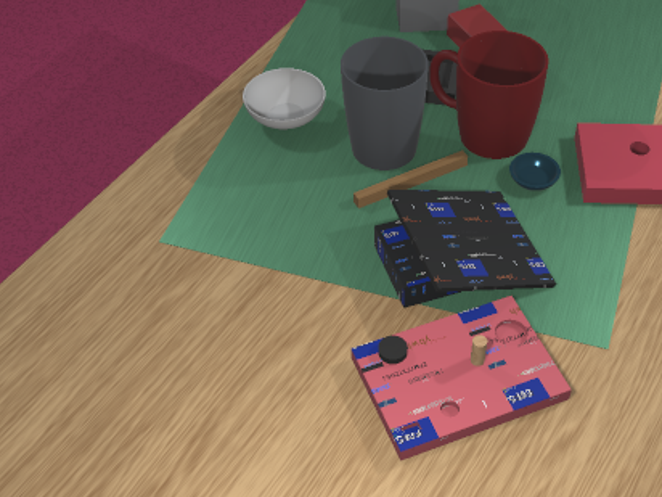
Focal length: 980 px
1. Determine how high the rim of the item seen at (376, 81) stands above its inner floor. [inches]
Around 4.1 in.
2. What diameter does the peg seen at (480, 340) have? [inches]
Around 0.5 in.
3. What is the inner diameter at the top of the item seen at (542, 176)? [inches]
Around 1.7 in.
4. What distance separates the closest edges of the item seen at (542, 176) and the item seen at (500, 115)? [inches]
Around 0.4 in.
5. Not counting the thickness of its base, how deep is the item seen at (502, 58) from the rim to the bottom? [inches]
Around 3.8 in.
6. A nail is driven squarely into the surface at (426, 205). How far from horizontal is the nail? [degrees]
Around 71 degrees.
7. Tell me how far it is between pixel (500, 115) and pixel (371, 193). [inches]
Around 5.8 in.
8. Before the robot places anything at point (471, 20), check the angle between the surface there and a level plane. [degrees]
Around 1 degree.
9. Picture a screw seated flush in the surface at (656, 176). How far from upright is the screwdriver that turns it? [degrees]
Around 0 degrees.
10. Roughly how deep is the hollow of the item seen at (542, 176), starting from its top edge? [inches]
Around 0.4 in.
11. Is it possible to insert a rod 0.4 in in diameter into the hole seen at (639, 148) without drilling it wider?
Yes.
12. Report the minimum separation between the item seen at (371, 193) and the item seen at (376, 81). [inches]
Around 0.7 in.
